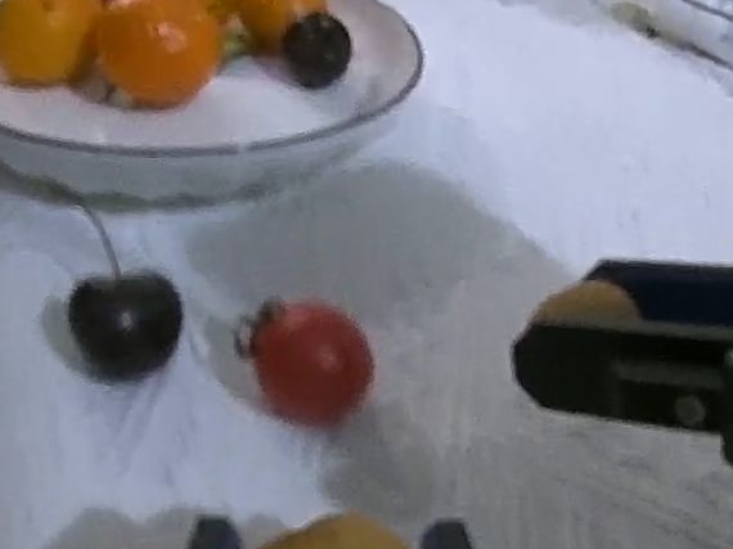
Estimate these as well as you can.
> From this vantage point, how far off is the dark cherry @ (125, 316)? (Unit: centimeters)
It's about 17.4 centimeters away.
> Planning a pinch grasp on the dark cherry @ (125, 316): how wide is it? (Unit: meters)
That'd be about 0.025 meters.
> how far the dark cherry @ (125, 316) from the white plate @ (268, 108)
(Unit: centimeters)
Close to 12.7 centimeters.
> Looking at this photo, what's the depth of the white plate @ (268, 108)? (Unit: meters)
I'd estimate 0.271 meters.
